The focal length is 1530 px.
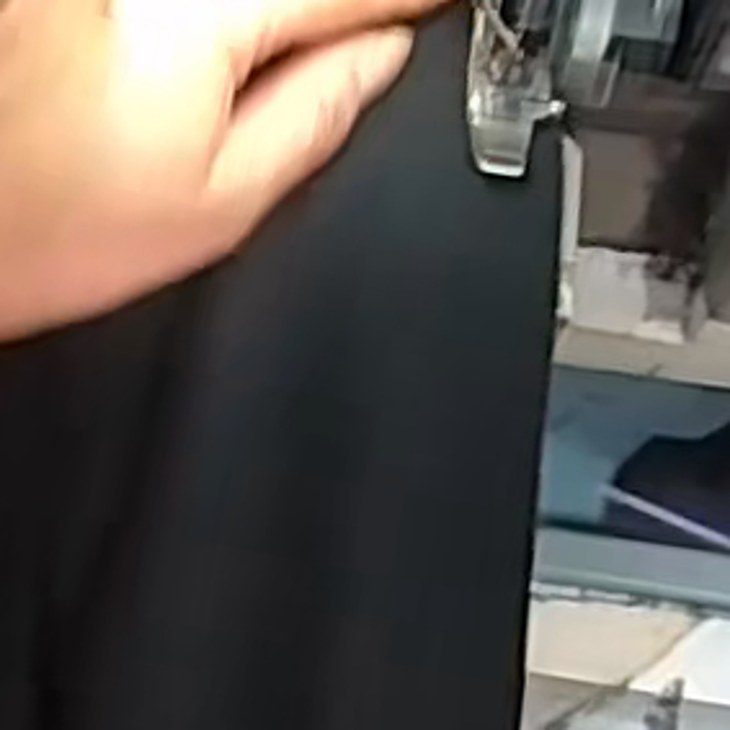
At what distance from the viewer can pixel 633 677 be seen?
40.0 cm

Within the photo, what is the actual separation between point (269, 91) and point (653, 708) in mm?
188

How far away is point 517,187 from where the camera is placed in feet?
1.07

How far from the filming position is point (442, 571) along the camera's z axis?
303 mm

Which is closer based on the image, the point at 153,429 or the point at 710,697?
the point at 153,429

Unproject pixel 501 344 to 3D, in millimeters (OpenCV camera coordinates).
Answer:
(27, -5, 316)

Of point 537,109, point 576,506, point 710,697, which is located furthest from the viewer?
point 576,506

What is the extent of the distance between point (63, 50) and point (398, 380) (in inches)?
3.66

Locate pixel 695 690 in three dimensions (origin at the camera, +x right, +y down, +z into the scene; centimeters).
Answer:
(7.9, 7.8, 40.0)

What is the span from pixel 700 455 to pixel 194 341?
0.23 m

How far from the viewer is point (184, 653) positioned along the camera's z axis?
30.7 cm

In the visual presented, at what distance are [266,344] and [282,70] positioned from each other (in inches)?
2.19

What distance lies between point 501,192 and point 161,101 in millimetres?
82

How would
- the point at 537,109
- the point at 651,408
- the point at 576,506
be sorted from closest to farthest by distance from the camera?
the point at 537,109 → the point at 651,408 → the point at 576,506

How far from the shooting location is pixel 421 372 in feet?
1.02

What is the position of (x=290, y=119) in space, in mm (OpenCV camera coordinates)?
(-15, -49, 306)

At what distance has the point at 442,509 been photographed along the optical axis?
1.001 feet

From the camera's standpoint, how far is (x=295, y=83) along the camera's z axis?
1.014 feet

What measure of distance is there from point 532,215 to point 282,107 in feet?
0.19

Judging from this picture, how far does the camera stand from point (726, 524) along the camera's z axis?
0.49m

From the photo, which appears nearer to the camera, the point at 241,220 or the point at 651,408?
the point at 241,220

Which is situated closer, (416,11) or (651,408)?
(416,11)

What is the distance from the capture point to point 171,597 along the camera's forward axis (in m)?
0.31
